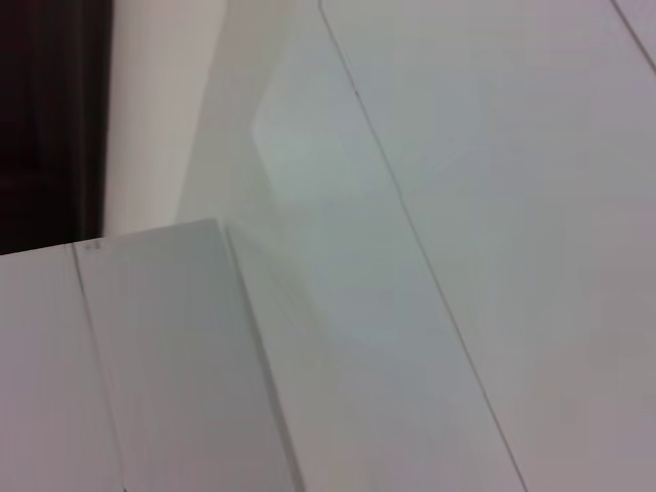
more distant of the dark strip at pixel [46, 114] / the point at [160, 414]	the dark strip at pixel [46, 114]
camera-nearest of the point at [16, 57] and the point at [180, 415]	the point at [180, 415]
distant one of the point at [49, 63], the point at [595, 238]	the point at [49, 63]
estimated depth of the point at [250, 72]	1.24 m
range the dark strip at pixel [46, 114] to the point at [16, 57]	0.37 m
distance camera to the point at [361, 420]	1.01 m
